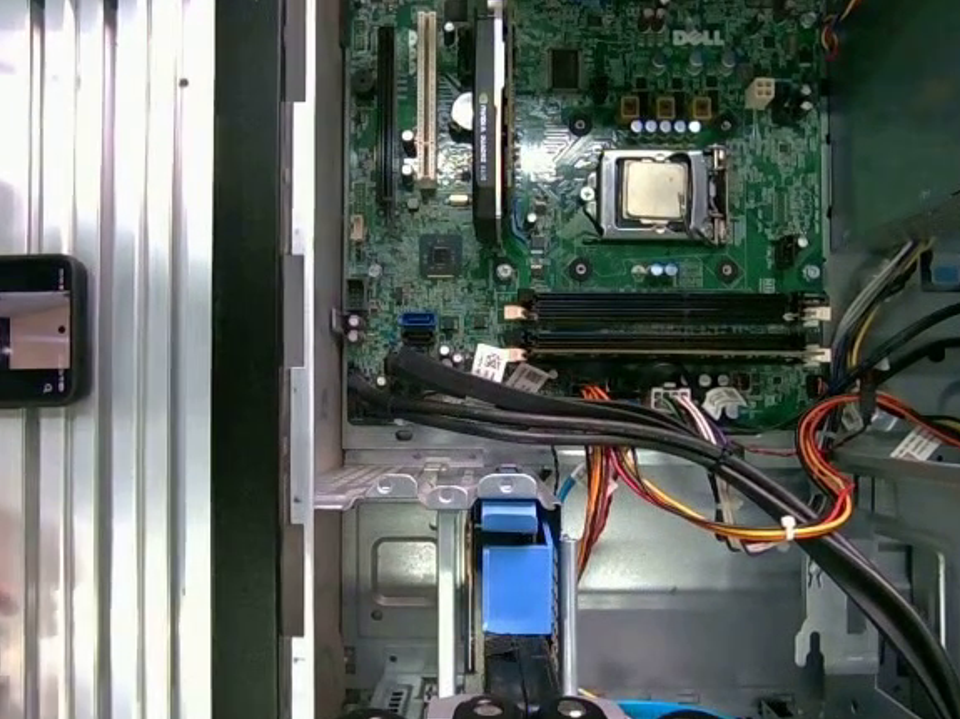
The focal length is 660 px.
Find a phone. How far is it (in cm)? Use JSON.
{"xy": [12, 307], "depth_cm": 34.3}
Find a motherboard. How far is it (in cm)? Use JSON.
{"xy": [586, 174], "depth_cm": 33.8}
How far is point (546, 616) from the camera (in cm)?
19.7
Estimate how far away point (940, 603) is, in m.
0.249
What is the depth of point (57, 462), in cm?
35.5
